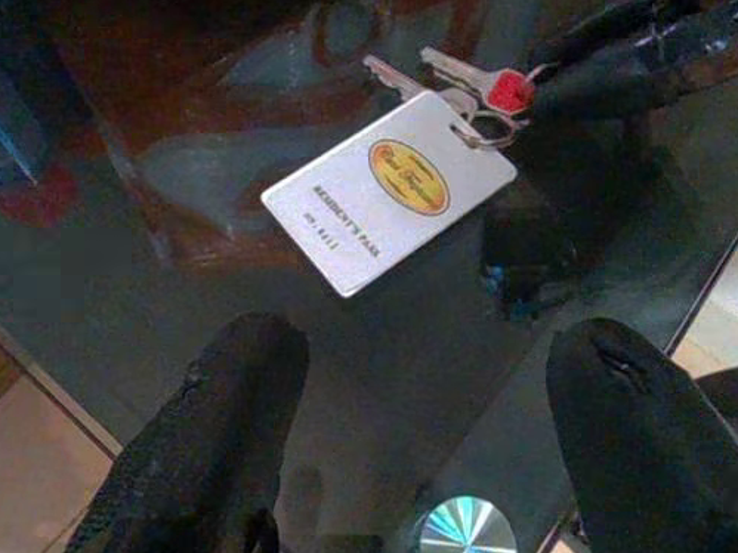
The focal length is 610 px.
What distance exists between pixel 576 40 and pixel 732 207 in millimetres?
88

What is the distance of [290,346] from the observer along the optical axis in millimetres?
98

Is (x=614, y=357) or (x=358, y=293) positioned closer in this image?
(x=614, y=357)

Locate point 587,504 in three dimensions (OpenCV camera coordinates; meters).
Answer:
(0.031, 0.033, 0.084)

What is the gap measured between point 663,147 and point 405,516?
6.92 inches

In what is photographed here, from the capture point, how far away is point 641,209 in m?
0.23

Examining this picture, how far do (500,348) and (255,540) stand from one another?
135 mm

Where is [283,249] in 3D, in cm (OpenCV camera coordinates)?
(-2.9, -0.9, 20.6)

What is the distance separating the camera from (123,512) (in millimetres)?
59

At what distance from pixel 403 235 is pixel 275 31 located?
11.4 centimetres

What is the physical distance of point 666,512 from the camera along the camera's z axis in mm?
65

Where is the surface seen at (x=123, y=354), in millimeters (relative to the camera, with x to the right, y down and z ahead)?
(-74, 24, 181)

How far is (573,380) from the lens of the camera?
0.09 meters

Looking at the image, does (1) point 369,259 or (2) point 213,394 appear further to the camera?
(1) point 369,259

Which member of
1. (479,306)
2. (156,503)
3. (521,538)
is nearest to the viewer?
(156,503)

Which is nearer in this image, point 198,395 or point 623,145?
point 198,395

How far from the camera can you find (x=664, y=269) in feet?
0.72

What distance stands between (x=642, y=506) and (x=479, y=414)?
11.6 cm

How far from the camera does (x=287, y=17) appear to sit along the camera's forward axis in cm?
26.2

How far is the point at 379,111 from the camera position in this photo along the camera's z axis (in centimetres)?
23.9

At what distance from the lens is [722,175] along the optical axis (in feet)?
0.78

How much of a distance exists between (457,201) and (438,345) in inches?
2.14

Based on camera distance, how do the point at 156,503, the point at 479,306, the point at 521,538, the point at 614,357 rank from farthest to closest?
the point at 479,306 → the point at 521,538 → the point at 614,357 → the point at 156,503
